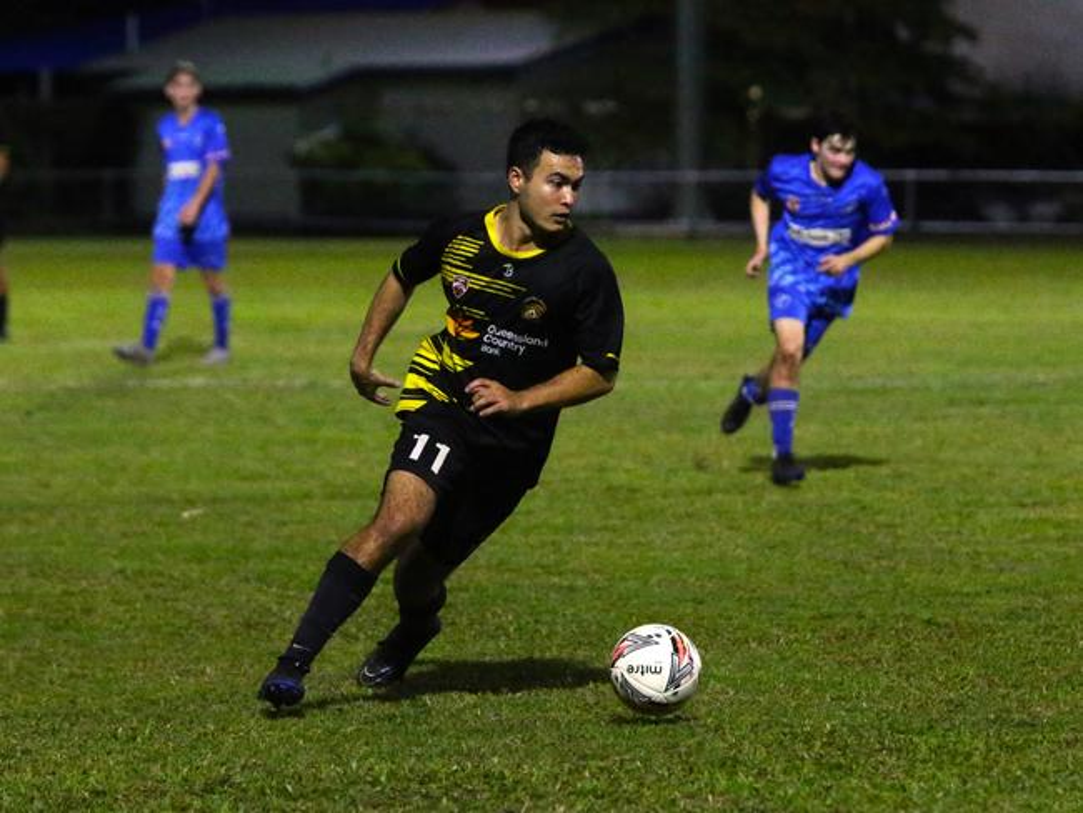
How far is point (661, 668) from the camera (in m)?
14.09
